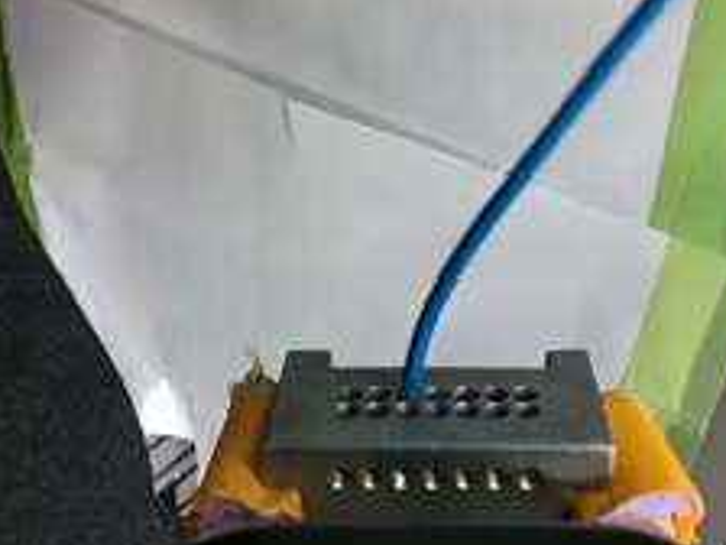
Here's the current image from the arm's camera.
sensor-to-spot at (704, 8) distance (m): 0.345
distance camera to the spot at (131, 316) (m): 0.622
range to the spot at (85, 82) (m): 0.540
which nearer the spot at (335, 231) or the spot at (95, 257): spot at (335, 231)
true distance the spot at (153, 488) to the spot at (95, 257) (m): 0.182
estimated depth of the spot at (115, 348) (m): 0.646
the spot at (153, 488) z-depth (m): 0.694
